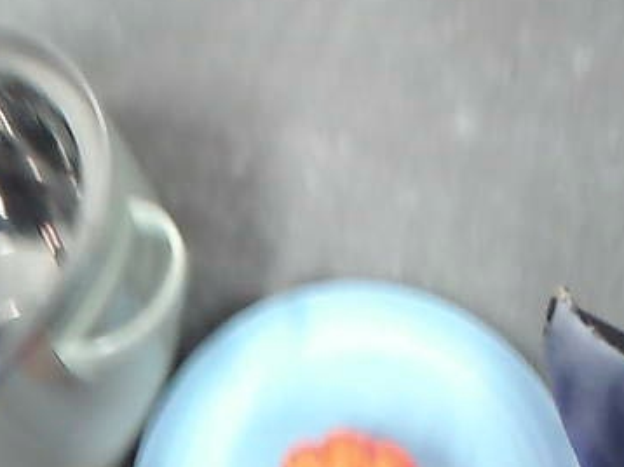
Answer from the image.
Okay, the spot at 166,18 versus the spot at 20,47: which one's closer to the camera? Use a full sentence.
Answer:
Depth-wise, of the spot at 166,18 and the spot at 20,47, the nearer is the spot at 20,47.
Okay, the spot at 126,265 versus the plate @ 468,394: which one's closer to the camera? Use a full sentence.
Answer:
Depth-wise, of the spot at 126,265 and the plate @ 468,394, the nearer is the spot at 126,265.
Okay, the spot at 74,281 versus the spot at 522,33: which one's closer to the camera? Use a full sentence.
Answer:
Depth-wise, of the spot at 74,281 and the spot at 522,33, the nearer is the spot at 74,281.
Okay, the spot at 332,213 versus the spot at 591,377: which one's closer to the camera? Use a full sentence.
Answer:
Depth-wise, of the spot at 332,213 and the spot at 591,377, the nearer is the spot at 591,377.
Give the 3D distance separating the plate @ 468,394 and the spot at 126,265. Answer in cm. Use a full sentence.
Answer:
In the real scene, the plate @ 468,394 and the spot at 126,265 are separated by 17.7 centimetres, point to point.
